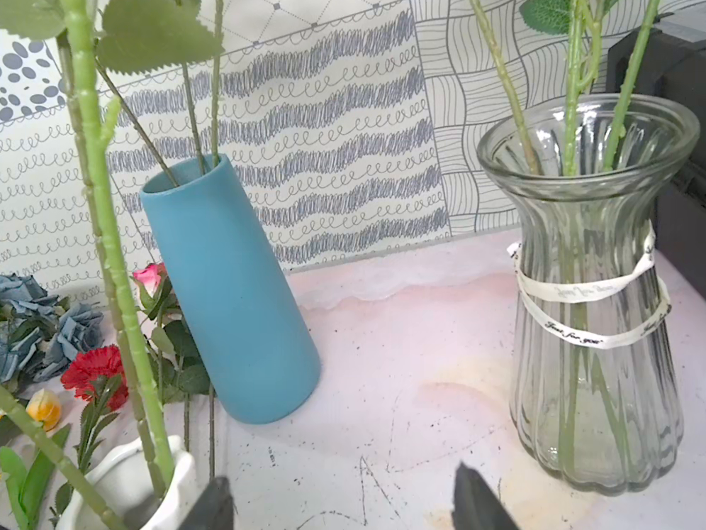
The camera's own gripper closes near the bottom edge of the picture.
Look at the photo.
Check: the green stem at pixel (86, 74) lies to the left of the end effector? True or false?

true

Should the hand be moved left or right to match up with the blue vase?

Going by the photo, left.

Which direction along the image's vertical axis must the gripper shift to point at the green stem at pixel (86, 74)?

Direction: up.

